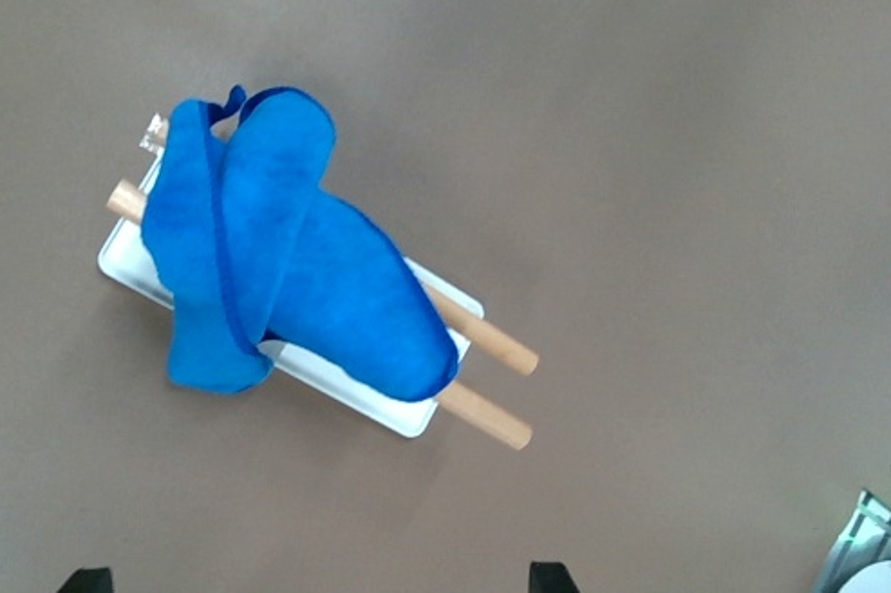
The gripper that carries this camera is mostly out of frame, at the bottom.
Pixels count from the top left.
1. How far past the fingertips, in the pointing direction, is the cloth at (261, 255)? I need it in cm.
15.4 cm
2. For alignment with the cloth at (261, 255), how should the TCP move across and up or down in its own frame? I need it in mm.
38 mm left and 75 mm up
